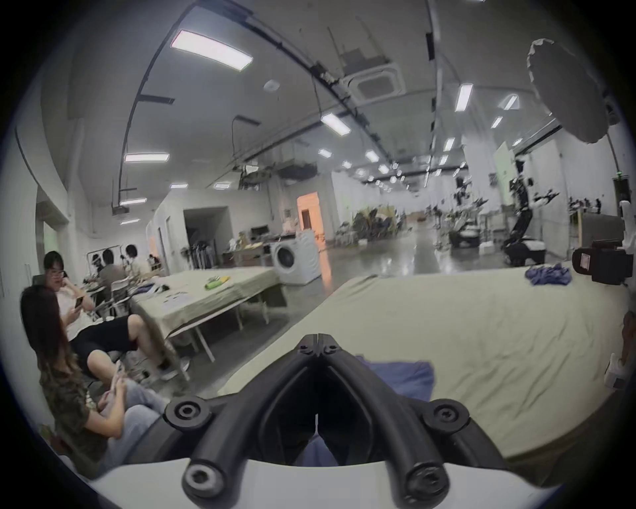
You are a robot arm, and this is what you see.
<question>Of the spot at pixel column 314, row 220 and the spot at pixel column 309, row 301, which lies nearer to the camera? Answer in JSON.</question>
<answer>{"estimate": "spot at pixel column 309, row 301"}</answer>
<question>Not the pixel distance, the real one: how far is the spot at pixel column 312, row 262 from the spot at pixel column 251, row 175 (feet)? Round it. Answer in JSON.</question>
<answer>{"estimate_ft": 18}</answer>
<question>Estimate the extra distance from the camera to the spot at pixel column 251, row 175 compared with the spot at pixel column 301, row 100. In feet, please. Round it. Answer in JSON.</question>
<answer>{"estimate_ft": 7}</answer>
